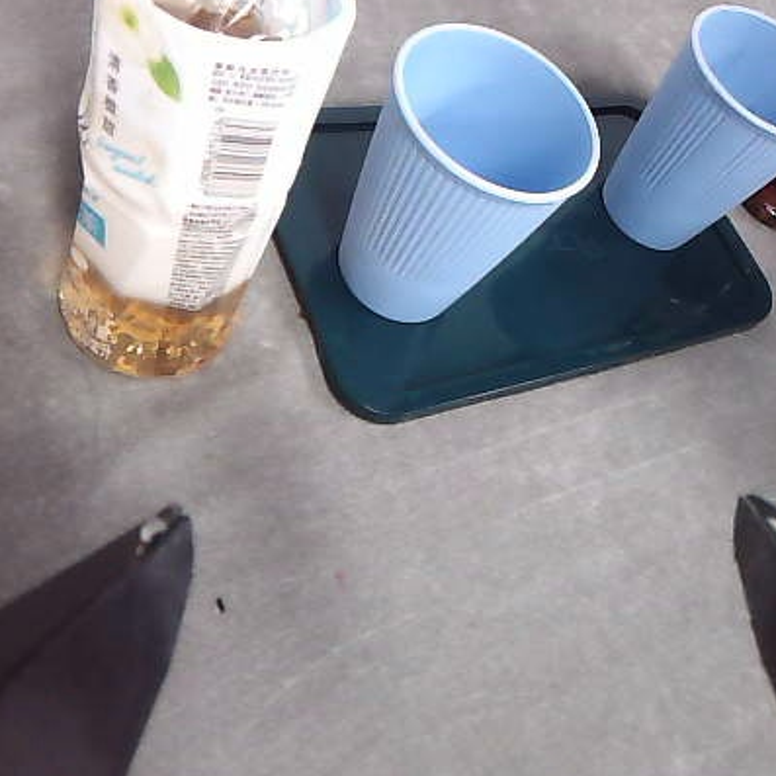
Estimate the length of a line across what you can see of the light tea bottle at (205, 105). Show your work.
Actual span ~ 6.2 cm
Edges: (82, 91), (315, 119)
Span in pixels = sqrt((315 - 82)**2 + (119 - 91)**2) = 235 px
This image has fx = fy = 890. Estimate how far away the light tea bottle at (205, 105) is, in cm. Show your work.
Depth = focal length * actual span / span in pixels = 890 * 6.2 / 235 = 23.5 cm
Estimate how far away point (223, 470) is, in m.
0.33
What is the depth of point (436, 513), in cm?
35.6
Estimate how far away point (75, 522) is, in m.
0.30
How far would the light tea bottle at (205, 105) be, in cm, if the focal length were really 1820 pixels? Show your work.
Depth = focal length * actual span / span in pixels = 1820 * 6.2 / 235 = 48.0 cm
